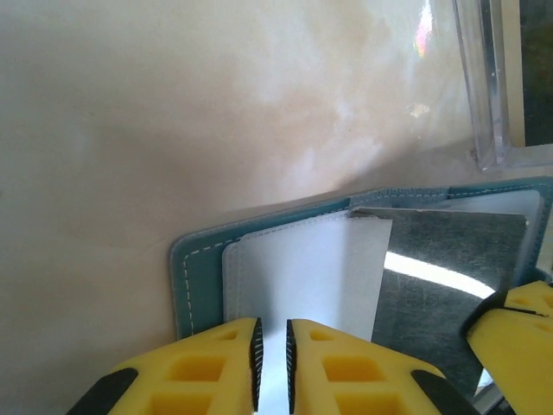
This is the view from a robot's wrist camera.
(1) Pixel column 450, row 178 farther than pixel column 123, row 343 by? No need to be exact. Tell me briefly.
Solution: Roughly 7 cm farther from the camera.
(2) What depth does the camera see pixel column 235, row 273 at? No need to be exact. Tell me briefly.
Solution: Roughly 9 cm.
(3) Camera-to-pixel column 44, row 394 range? No need to be exact. Tell me briefly.
Solution: 7 cm or so.
(4) Looking at this photo, what's the depth of pixel column 197, row 254? No need to be exact. Tell me briefly.
Solution: Estimated at 8 cm.
(5) Depth estimate for pixel column 457, row 222, please. No need to be exact. Answer in a sentence.
Solution: I'd estimate 10 cm.
